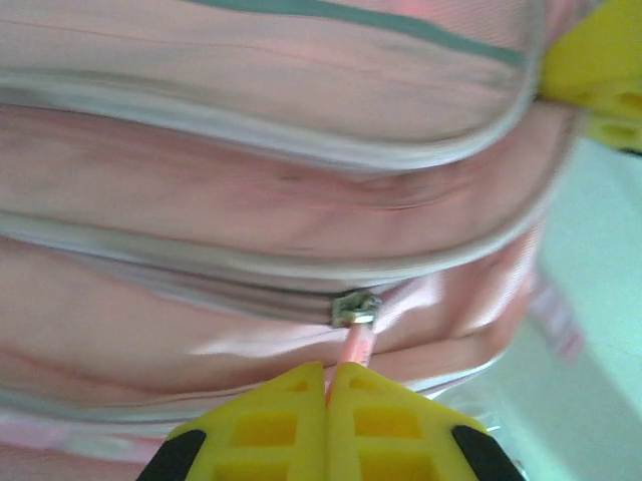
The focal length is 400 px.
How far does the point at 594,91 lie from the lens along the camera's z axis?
0.380 feet

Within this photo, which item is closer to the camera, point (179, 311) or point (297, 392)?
point (297, 392)

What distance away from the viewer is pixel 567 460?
0.259 meters

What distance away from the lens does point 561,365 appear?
0.274m

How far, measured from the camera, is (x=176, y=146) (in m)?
0.140

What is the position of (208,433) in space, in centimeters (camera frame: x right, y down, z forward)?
(-1.8, 3.1, 6.3)

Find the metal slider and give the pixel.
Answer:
[356,308]

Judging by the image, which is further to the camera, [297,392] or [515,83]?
[515,83]

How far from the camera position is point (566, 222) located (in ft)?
0.990

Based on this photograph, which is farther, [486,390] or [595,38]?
[486,390]

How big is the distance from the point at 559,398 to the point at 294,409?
0.270 meters

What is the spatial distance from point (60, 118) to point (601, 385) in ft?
1.174

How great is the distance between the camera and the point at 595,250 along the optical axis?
0.305m

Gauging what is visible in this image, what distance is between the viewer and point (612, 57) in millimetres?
110

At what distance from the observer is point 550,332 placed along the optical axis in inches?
10.90

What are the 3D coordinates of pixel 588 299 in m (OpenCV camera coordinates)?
(0.200, 0.046, 0.293)

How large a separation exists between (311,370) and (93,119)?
0.387 ft

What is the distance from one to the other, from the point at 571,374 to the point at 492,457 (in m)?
0.274
